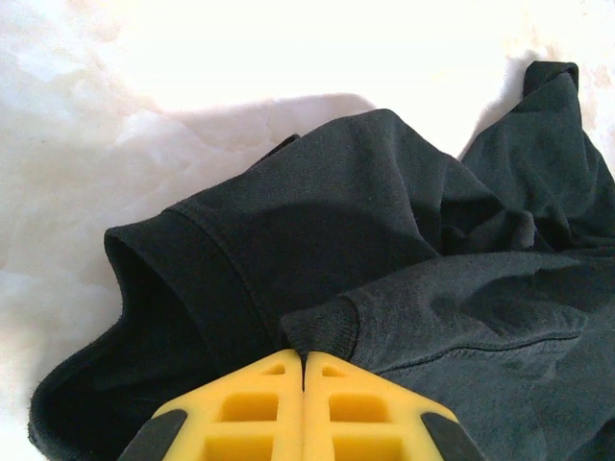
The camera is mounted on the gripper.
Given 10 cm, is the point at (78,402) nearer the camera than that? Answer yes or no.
No

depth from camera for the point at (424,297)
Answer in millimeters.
138 mm

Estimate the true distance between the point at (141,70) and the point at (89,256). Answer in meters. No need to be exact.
0.08 m

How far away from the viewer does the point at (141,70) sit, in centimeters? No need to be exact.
16 cm

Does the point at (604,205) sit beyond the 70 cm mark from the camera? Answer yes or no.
No

